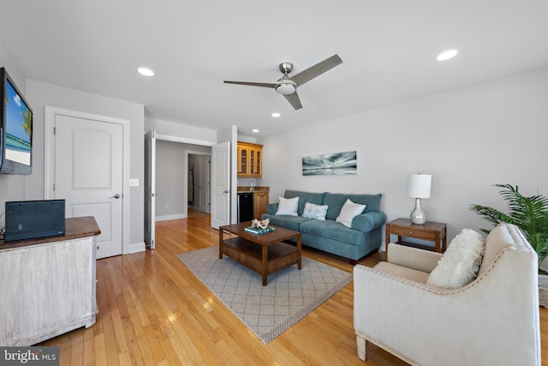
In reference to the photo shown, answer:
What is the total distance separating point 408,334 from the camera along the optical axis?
1188 mm

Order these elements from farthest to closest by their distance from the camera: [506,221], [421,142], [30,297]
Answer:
[421,142] > [506,221] > [30,297]

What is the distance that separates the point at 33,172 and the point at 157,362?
2791 millimetres

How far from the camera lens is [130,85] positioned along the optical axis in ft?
8.83

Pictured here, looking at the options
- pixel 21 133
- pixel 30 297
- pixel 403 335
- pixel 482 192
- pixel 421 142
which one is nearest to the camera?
pixel 403 335

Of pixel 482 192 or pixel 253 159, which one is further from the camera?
pixel 253 159

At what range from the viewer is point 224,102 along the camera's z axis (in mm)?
3244

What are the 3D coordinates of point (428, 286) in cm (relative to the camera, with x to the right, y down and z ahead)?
(84, 56, 117)

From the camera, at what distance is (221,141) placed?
16.2ft

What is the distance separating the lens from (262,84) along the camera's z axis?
2033mm

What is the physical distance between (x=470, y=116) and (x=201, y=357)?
3.74 meters

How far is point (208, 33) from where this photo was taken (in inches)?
67.7

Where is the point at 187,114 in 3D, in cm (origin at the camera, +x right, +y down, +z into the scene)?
(-153, -122, 384)

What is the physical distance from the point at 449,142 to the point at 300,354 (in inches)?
120

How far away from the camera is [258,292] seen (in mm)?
2205

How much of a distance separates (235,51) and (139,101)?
6.90 ft

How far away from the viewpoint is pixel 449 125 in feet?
9.32

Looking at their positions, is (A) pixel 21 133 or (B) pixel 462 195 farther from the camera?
(B) pixel 462 195

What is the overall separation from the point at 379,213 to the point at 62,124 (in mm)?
4542

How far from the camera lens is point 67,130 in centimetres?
280

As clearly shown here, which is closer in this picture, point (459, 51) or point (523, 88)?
point (459, 51)

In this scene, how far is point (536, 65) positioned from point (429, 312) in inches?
114

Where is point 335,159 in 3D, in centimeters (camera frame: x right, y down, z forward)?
(117, -44, 411)
